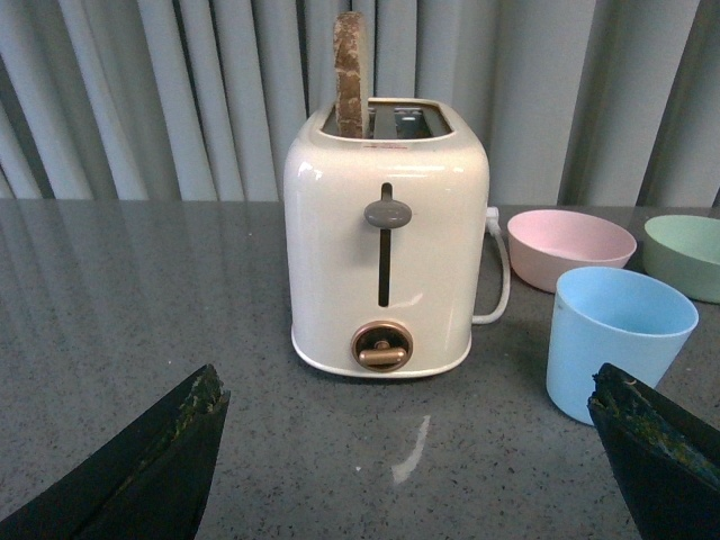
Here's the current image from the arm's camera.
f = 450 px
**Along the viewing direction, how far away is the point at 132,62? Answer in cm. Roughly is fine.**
approx. 56 cm

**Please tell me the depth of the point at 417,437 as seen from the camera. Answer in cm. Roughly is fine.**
approx. 28 cm

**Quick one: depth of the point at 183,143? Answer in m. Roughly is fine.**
approx. 0.59 m

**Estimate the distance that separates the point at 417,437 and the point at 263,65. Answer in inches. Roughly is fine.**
approx. 19 in

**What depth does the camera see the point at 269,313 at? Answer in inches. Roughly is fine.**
approx. 15 in

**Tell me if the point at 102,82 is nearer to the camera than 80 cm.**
yes

